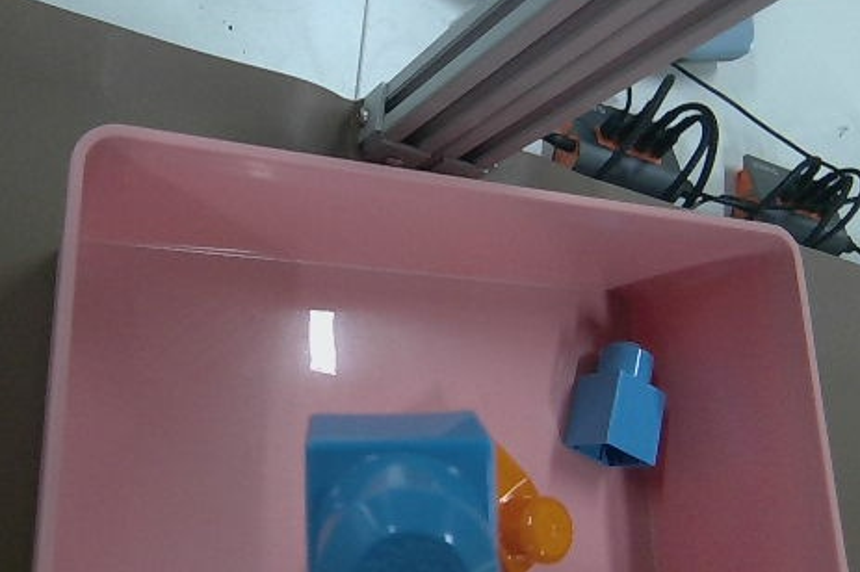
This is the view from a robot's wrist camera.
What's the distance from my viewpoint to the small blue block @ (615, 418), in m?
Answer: Depth: 0.417m.
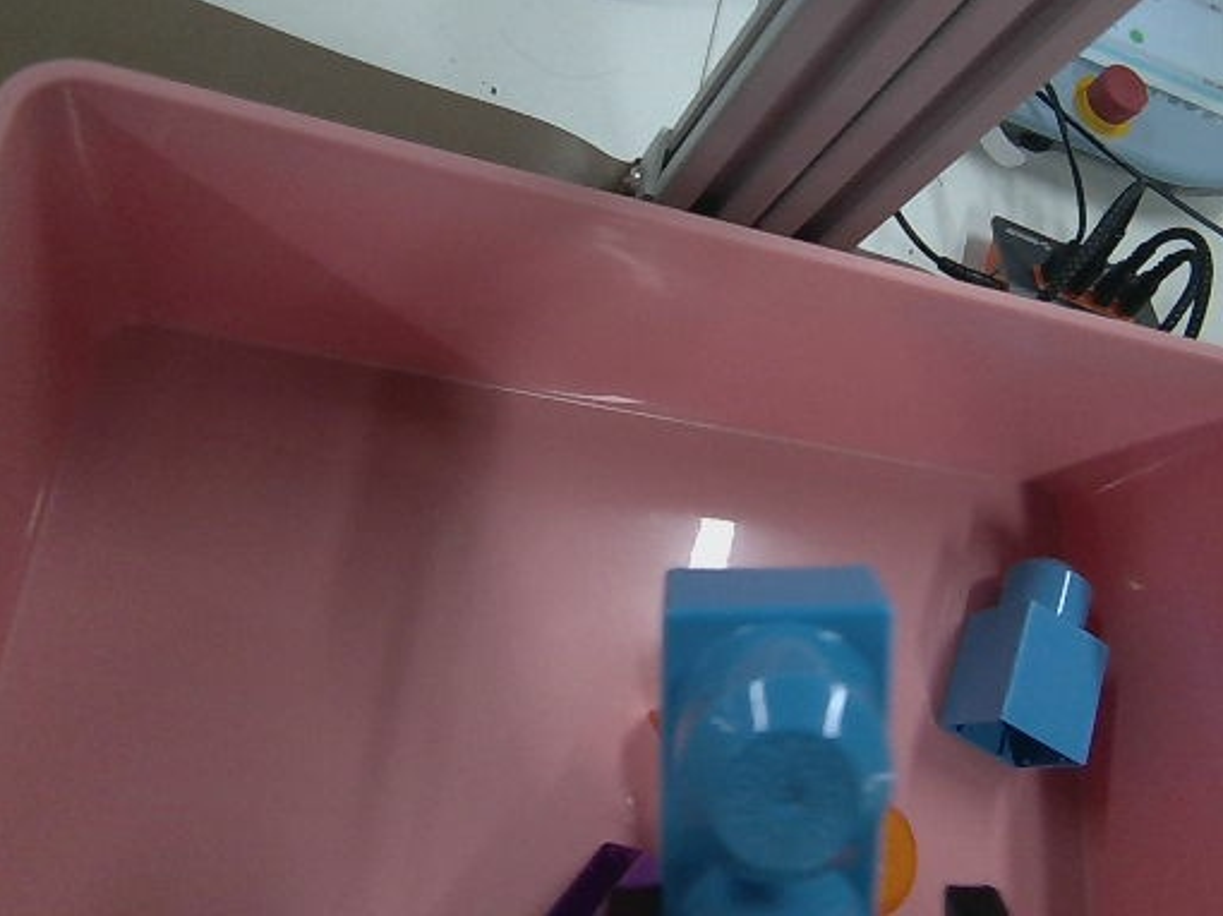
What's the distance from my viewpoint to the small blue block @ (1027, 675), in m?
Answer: Depth: 0.322m.
